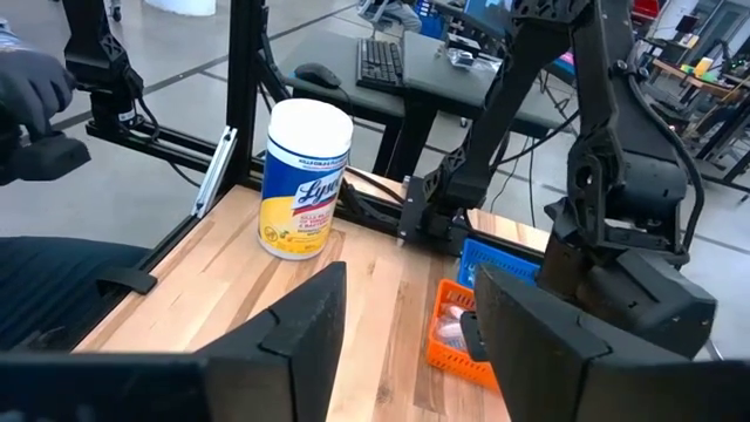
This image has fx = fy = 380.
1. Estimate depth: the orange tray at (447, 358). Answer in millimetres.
463
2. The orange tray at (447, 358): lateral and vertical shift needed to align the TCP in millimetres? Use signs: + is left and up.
-76, -273
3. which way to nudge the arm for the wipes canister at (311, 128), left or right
left
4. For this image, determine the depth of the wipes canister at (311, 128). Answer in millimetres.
459
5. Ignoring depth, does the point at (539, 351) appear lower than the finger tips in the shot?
yes
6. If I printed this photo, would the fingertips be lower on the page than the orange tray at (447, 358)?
no
